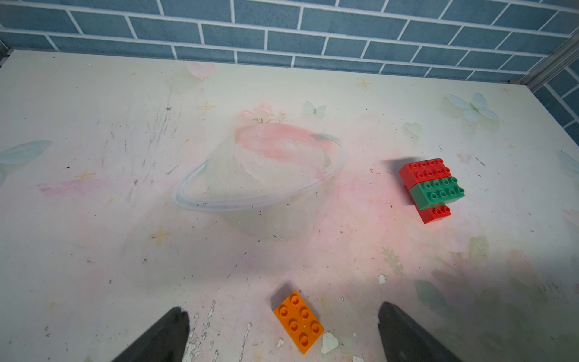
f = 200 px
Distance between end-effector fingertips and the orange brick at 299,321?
About 13.8 cm from the orange brick at 299,321.

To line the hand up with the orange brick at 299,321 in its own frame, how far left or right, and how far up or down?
Shift 1.7 cm right and 11.8 cm down.

